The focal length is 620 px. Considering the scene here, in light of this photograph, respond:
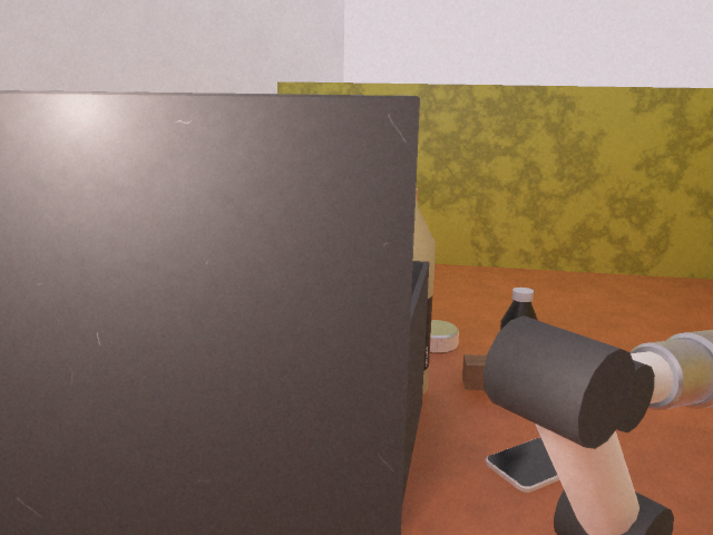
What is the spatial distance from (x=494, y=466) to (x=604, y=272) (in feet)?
3.25

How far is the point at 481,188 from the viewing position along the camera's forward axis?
1591mm

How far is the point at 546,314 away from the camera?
1.30 meters

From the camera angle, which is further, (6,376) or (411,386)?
(411,386)

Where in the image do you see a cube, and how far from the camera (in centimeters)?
(474, 371), 96.1 centimeters

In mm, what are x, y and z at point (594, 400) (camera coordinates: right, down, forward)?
(139, 78, 364)

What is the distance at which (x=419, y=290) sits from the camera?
0.74 metres

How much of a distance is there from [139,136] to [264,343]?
102mm

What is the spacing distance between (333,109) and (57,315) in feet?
0.46

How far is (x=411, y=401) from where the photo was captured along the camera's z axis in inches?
28.44

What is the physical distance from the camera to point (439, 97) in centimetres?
154.5

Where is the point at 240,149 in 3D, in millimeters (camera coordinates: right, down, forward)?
(-47, -48, 253)

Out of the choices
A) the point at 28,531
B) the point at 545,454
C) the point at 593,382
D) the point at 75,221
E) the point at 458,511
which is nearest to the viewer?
the point at 75,221

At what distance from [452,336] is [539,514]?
0.44m

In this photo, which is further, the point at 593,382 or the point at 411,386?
the point at 411,386

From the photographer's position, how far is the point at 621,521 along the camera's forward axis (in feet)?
1.53

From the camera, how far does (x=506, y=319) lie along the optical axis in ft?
3.02

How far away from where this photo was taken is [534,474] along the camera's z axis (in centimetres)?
74.6
